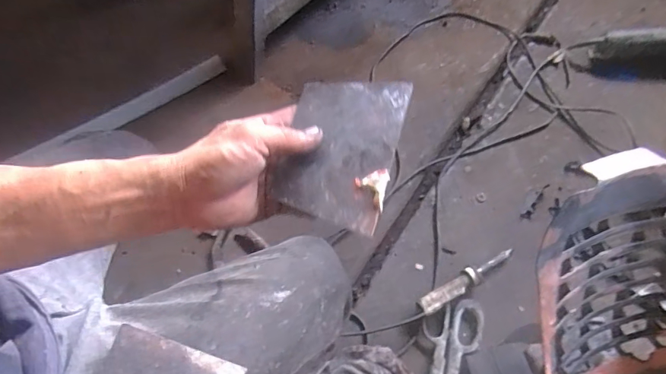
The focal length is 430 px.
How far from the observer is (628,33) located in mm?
839

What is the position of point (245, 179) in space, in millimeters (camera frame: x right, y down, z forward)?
(-63, -5, 308)

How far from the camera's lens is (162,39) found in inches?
33.61

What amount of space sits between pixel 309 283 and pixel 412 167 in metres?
0.358

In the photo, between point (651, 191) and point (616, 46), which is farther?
point (616, 46)

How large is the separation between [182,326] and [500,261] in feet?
1.647

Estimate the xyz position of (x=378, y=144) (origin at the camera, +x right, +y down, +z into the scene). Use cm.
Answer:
(3.5, -3.2, 32.2)

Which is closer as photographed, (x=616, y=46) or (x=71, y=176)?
(x=71, y=176)

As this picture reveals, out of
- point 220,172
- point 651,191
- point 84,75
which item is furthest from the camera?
point 84,75

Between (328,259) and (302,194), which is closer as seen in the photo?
(302,194)

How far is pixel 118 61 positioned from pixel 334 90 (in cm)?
66.9

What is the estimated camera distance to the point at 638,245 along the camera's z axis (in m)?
0.493

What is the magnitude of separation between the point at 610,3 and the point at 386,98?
2.940 ft

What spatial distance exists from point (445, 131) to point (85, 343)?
2.146 ft

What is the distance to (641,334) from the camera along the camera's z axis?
55.8 centimetres

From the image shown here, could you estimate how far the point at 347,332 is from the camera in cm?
62.0

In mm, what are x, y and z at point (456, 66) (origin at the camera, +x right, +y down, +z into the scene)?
(251, -245, 869)

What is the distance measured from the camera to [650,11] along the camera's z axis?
36.65 inches

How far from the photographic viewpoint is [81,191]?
0.292 m

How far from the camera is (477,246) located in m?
0.705

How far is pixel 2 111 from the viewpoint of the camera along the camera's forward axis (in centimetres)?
81.1

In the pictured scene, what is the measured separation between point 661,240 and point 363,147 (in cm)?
41.9

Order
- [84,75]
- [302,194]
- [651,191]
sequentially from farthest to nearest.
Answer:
[84,75] > [651,191] > [302,194]
